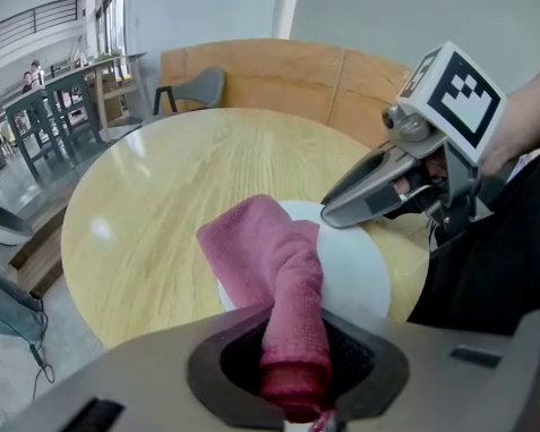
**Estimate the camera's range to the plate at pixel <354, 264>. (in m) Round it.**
0.14 meters.

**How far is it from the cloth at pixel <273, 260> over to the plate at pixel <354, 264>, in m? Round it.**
0.08 meters.

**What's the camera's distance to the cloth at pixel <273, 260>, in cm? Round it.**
12 centimeters.

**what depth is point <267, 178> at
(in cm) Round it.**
24 centimeters.

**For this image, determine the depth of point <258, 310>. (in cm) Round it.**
9 centimeters.

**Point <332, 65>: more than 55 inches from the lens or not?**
Nope.

